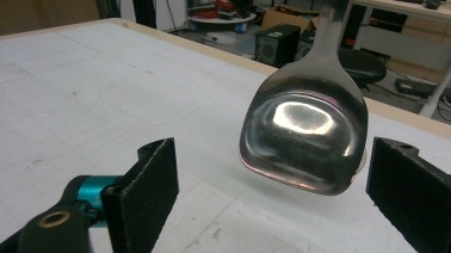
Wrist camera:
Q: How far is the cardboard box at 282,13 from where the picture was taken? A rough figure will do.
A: 93 in
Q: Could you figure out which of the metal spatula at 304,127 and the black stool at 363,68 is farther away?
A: the black stool
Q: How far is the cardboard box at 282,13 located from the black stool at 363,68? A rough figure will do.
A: 62 in
